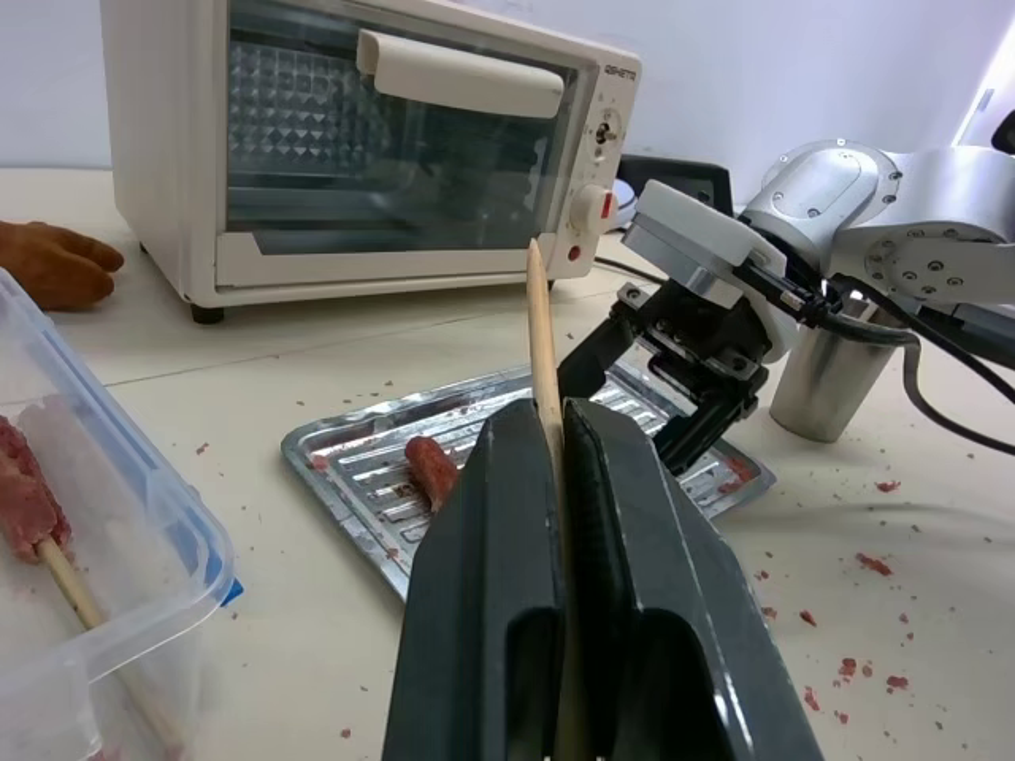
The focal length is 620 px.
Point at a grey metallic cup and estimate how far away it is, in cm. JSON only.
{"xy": [828, 368], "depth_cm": 38.1}
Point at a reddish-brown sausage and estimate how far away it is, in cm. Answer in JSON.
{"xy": [428, 465], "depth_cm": 27.2}
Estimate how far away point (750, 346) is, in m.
0.28
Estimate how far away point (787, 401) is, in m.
0.41
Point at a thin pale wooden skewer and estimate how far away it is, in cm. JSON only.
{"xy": [541, 341], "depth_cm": 12.6}
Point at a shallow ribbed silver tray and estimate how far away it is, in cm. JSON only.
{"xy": [357, 463], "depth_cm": 28.3}
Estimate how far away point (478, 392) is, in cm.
35.5
